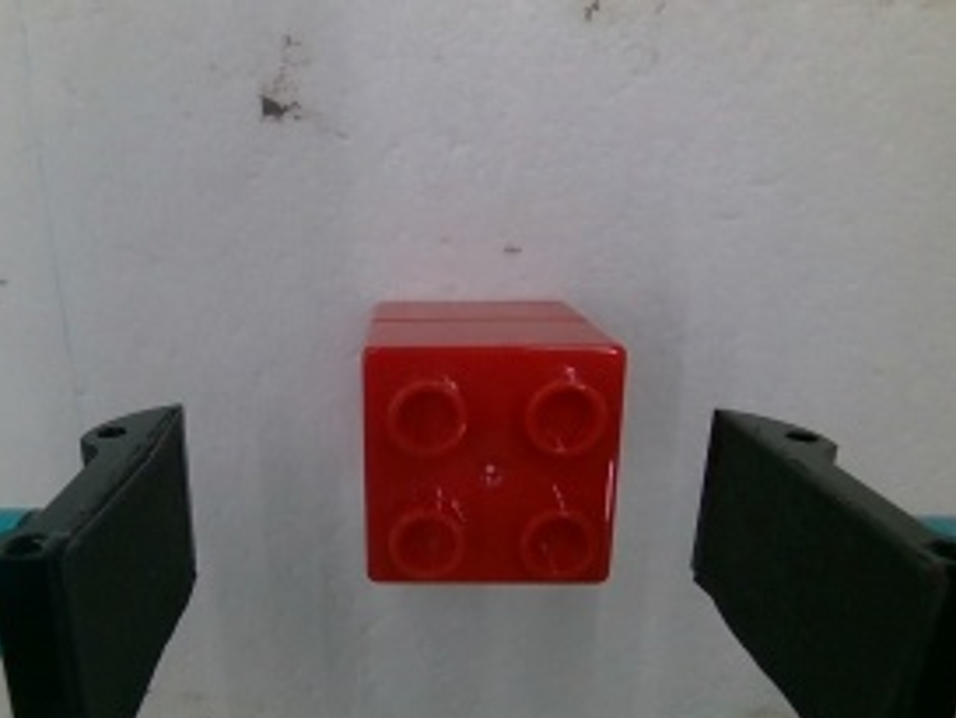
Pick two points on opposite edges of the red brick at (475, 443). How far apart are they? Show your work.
Real size ≈ 2.9 cm
Edges: (365, 443), (618, 443)
Size in pixels = 618 − 365 = 253 px
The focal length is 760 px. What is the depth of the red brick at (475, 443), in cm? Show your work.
Distance = focal length × real size ÷ size in pixels = 760 × 2.9 ÷ 253 = 8.7 cm
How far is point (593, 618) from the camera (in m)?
0.139
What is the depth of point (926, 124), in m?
0.115
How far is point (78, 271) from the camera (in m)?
0.125
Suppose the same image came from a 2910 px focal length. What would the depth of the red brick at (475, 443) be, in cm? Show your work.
Distance = focal length × real size ÷ size in pixels = 2910 × 2.9 ÷ 253 = 33.4 cm
